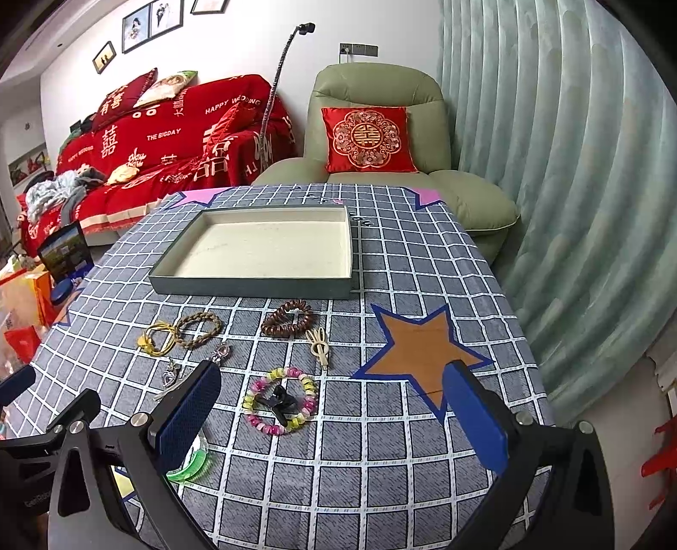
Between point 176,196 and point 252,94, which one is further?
point 252,94

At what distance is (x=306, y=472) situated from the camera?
168mm

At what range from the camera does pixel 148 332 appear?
270 mm

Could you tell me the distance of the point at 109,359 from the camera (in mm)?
228

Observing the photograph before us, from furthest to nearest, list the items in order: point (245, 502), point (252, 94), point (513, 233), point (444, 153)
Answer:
point (252, 94) → point (444, 153) → point (513, 233) → point (245, 502)

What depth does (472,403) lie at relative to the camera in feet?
0.25

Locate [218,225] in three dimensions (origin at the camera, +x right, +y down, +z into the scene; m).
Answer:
(-0.236, -0.101, 0.475)

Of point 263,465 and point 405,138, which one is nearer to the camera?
point 263,465

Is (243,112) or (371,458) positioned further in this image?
(243,112)

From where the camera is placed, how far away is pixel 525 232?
2.494ft

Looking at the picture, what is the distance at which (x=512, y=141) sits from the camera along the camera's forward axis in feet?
2.54

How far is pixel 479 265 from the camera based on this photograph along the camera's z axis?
15.44 inches

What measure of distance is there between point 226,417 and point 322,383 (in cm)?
9.9

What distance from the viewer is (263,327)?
276 mm

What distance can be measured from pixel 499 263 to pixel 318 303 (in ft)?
2.98

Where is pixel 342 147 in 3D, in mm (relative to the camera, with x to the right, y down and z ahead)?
(20, -561, 1063)

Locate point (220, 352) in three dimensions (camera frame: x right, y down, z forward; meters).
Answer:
(-0.127, 0.082, 0.255)

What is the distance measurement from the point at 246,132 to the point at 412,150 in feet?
2.56

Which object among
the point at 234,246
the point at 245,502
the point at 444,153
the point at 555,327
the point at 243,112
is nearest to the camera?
the point at 245,502

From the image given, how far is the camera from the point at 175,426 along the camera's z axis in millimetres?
61

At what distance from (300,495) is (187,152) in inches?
72.42

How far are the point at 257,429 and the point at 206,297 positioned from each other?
7.74 inches

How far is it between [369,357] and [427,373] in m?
0.06
